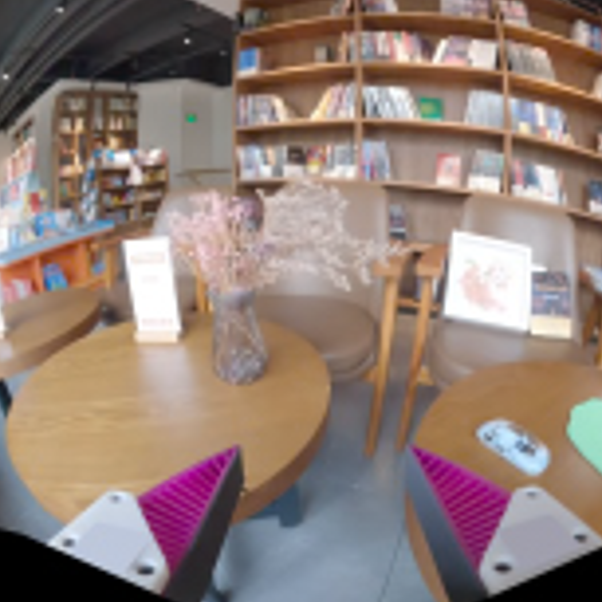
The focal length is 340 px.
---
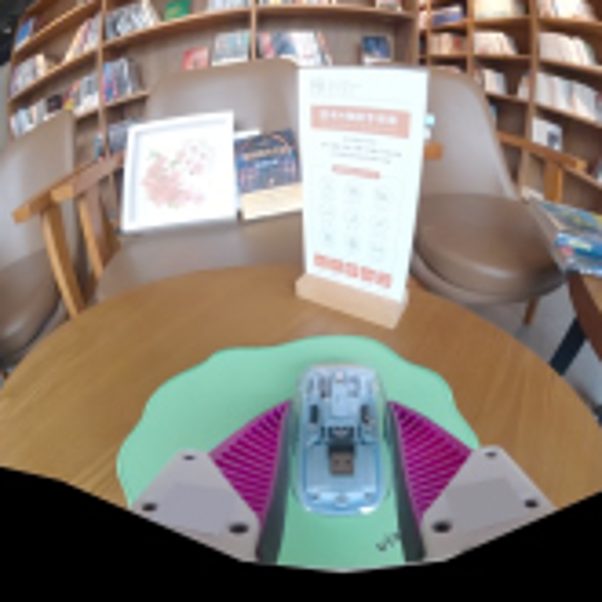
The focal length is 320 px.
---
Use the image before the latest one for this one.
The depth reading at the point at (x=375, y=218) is 4 ft.
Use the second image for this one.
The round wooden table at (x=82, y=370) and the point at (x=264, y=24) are 6 ft apart.
